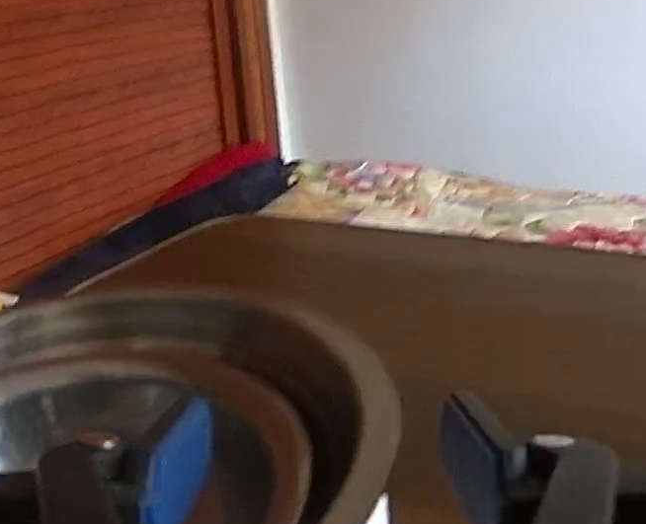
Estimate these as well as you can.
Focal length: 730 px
(1) How far is point (564, 276) from where the picture was taken, in metres? Answer in JSON.
Solution: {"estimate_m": 0.43}
(2) Determine whether point (300, 365) is located at a distance greater than 0.3 meters from the camera. Answer in JSON.
Solution: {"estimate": false}
(3) What's the spatial distance between point (225, 42) and point (486, 17), in metres? Answer in JSON.
Solution: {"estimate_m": 1.05}
(4) Find the distance between point (62, 255) and point (198, 9). Use metres. Answer in JSON.
Solution: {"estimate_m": 0.55}
(5) What distance is point (225, 42) from the camera at, in metres? Answer in JSON.
Solution: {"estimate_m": 1.40}
(6) What is the distance between the camera and point (541, 47), in metres? Answer in JSON.
Solution: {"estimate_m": 2.07}
